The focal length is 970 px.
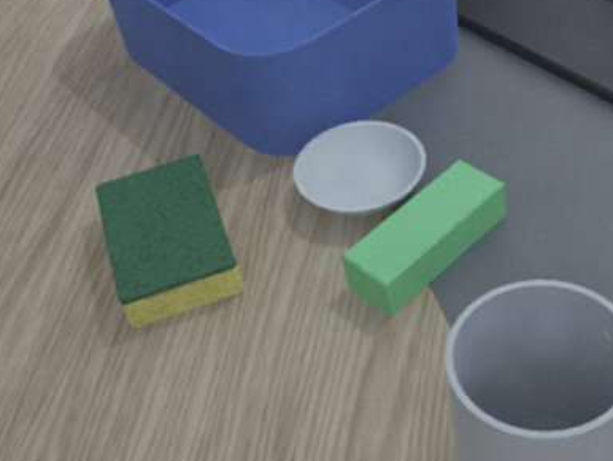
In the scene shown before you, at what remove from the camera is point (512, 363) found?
45.8 cm

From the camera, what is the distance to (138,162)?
0.698 meters

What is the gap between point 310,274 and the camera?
596mm

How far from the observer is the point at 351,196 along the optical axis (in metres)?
0.631

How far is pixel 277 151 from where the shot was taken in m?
0.674

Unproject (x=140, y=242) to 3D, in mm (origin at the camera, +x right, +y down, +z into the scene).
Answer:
(-100, 7, 600)

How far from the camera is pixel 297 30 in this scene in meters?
0.775

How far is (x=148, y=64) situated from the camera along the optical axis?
76.2 centimetres

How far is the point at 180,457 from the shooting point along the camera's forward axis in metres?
0.522
